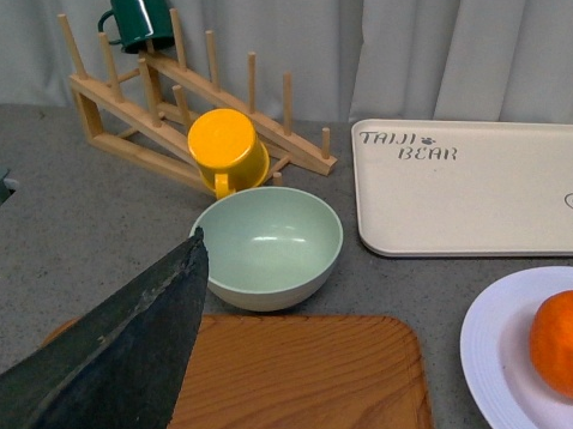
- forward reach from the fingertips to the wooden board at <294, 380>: 15.6 cm.
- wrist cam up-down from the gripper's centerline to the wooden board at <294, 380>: Down: 25.8 cm.
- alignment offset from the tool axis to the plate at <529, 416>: Right: 11.3 cm, then down: 26.2 cm.
